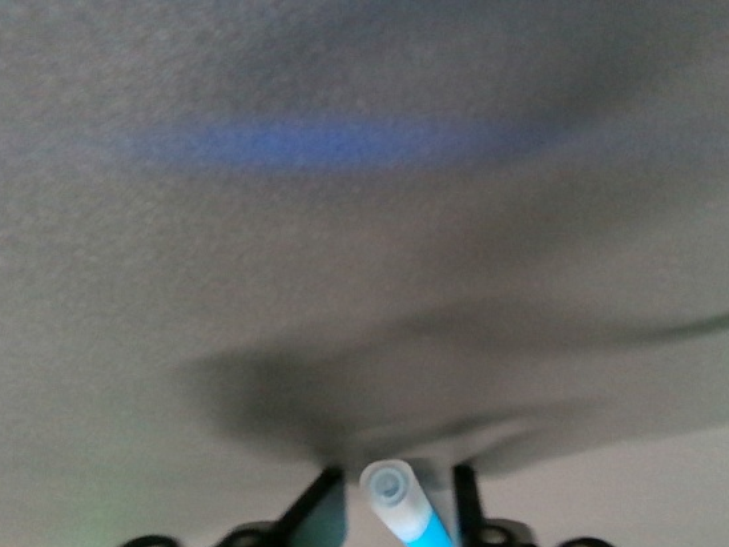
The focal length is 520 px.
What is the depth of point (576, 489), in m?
0.180
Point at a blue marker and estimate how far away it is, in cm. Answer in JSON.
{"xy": [391, 486], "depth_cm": 14.2}
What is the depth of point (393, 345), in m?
0.100
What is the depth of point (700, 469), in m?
0.172
